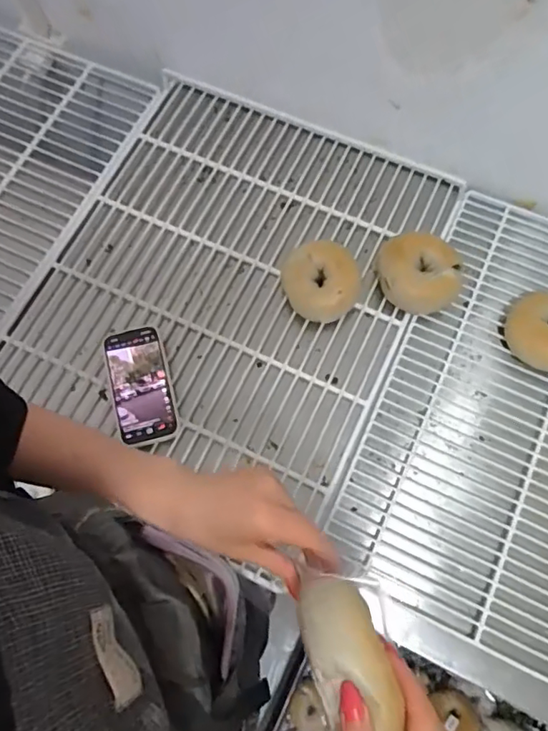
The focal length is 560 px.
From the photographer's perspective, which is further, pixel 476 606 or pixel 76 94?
pixel 76 94

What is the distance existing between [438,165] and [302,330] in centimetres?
29.9

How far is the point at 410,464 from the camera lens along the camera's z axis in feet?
2.248

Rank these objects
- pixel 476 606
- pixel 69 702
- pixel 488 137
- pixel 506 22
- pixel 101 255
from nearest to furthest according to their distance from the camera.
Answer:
pixel 69 702
pixel 506 22
pixel 476 606
pixel 488 137
pixel 101 255

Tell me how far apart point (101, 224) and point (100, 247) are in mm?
36

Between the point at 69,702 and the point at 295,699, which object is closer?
the point at 69,702

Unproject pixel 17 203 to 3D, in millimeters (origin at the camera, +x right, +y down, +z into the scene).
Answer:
(-359, -227, 785)

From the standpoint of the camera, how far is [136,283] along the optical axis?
76.5 cm

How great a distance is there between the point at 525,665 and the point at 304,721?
791mm

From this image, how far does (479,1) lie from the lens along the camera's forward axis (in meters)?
0.573

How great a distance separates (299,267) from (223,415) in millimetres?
216

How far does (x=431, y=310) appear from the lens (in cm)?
74.1

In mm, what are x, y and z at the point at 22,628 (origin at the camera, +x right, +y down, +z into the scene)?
(-122, 128, 272)

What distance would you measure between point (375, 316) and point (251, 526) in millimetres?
444

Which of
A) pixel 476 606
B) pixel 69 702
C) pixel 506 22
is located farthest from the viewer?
pixel 476 606

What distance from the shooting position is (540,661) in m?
0.612

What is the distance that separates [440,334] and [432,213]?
0.615 ft

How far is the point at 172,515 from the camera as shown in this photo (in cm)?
38.4

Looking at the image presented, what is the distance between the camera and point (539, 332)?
2.322 ft

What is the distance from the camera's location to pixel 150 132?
32.43 inches

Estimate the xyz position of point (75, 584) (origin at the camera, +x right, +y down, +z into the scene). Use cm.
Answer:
(-12.1, 13.4, 34.2)

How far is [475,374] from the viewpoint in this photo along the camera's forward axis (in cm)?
72.1

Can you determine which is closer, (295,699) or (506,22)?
(506,22)
